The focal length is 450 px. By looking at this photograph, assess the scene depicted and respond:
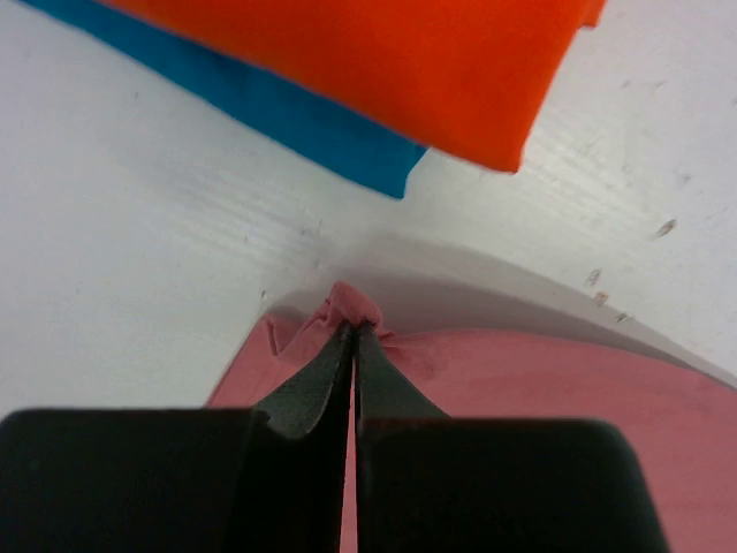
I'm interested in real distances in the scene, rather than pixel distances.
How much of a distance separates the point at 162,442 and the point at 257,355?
0.176 m

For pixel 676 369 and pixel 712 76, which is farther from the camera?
pixel 676 369

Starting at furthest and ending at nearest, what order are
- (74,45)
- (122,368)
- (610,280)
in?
(122,368) → (610,280) → (74,45)

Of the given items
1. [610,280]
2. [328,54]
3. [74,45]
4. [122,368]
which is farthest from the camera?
[122,368]

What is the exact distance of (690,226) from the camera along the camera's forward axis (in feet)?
0.584

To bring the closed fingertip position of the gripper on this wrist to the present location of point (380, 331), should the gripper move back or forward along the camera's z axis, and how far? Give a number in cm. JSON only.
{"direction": "forward", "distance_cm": 4.5}

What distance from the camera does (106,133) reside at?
0.168 m

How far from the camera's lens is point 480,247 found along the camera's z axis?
0.600 feet

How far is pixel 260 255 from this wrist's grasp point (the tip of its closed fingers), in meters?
0.065

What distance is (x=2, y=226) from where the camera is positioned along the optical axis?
18.3cm

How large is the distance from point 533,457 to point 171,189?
0.178m

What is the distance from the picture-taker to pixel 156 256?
0.187 m

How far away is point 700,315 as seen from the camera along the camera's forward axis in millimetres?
193

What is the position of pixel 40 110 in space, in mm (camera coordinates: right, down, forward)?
(-125, -64, 166)

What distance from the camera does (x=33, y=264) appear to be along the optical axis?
0.622ft

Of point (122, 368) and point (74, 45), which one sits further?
point (122, 368)

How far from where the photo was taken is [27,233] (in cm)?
18.4

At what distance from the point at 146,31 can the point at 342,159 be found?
70mm

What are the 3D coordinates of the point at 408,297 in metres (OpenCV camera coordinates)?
(0.014, 0.008, 0.192)

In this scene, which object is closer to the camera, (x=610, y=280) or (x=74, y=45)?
(x=74, y=45)

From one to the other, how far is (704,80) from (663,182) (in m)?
0.037

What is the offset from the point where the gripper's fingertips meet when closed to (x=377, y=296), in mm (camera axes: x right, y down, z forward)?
(9, -17, 44)

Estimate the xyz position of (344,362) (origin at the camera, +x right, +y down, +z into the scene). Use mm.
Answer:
(-8, 21, 116)

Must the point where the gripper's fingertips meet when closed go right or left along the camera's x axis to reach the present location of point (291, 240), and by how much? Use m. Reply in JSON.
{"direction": "left", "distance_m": 0.026}

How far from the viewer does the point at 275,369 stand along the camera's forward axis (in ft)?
0.668

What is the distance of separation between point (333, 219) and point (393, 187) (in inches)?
1.55

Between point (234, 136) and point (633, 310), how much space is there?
0.180 meters
